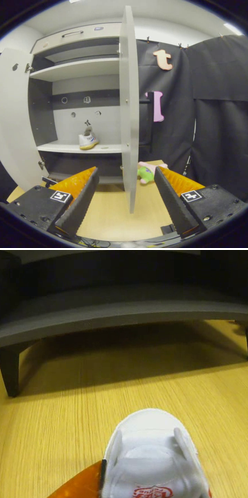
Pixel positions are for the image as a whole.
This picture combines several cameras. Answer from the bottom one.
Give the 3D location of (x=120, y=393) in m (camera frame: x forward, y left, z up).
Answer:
(0.264, 0.005, -0.033)

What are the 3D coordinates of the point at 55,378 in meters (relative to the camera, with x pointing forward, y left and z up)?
(0.308, 0.123, -0.008)

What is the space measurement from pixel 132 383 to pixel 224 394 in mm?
146

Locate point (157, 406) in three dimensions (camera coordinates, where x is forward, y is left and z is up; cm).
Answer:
(23.7, -4.5, -5.0)

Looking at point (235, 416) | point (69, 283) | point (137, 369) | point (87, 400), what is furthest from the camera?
point (69, 283)

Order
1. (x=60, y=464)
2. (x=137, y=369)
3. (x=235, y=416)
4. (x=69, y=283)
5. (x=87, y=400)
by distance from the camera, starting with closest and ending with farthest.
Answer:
1. (x=60, y=464)
2. (x=235, y=416)
3. (x=87, y=400)
4. (x=137, y=369)
5. (x=69, y=283)

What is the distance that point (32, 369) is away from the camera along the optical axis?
0.34m

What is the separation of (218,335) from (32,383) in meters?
0.43

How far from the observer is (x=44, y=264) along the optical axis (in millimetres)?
327

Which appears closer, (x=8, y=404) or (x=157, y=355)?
(x=8, y=404)

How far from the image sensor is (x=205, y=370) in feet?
0.96

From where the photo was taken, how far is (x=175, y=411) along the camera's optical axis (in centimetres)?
22.5

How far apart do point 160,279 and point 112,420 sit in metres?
0.40

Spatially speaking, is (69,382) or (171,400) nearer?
(171,400)

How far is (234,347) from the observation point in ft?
1.14

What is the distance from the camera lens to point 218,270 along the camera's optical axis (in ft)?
1.01

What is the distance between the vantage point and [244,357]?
12.43 inches

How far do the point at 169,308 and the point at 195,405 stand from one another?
15.1 cm

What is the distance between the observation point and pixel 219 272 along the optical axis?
0.31 m

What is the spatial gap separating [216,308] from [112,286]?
0.24m

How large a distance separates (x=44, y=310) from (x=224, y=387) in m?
0.32

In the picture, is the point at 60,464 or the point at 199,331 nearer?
the point at 60,464

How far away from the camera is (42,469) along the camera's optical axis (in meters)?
0.17
